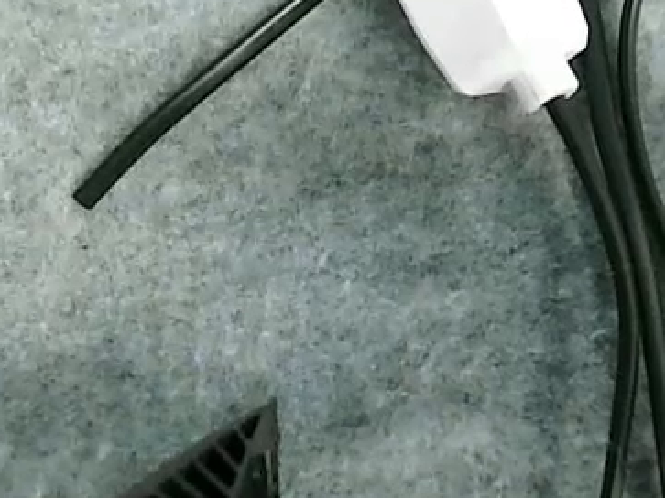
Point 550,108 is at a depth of 166mm.
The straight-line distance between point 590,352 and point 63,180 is 116mm.
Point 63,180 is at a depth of 180mm.
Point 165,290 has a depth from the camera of 173mm.
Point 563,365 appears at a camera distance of 162mm.
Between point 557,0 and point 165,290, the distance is 96mm.
